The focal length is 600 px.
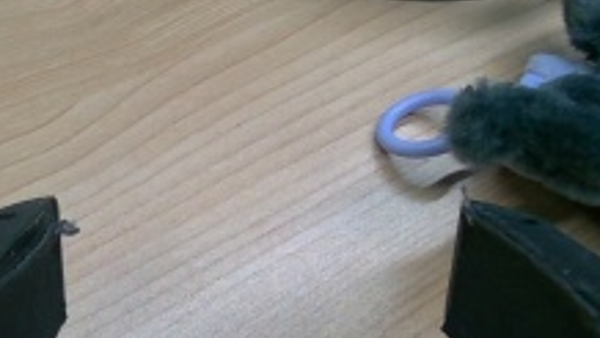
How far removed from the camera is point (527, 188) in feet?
0.565

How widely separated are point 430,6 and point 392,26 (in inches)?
0.69

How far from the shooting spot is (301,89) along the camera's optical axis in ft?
0.626

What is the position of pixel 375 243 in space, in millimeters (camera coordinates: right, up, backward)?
(19, -19, -157)

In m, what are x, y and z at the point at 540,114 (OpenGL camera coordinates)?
(0.048, 0.011, -0.133)

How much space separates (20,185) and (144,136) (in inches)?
1.53

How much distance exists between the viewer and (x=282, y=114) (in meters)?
0.184

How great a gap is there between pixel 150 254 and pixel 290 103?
6.6 cm

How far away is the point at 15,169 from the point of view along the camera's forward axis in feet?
0.537

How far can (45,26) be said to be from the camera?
0.204m

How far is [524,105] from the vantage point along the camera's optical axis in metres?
0.133

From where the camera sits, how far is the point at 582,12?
17.8 centimetres

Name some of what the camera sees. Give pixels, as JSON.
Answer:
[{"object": "lilac ring", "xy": [414, 127]}]

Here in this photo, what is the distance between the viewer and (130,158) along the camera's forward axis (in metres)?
0.169

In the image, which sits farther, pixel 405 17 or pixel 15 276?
pixel 405 17

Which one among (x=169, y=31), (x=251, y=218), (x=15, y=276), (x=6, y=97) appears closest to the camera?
(x=15, y=276)

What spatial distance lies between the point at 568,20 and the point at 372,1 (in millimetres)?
64

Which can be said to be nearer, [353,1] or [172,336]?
[172,336]
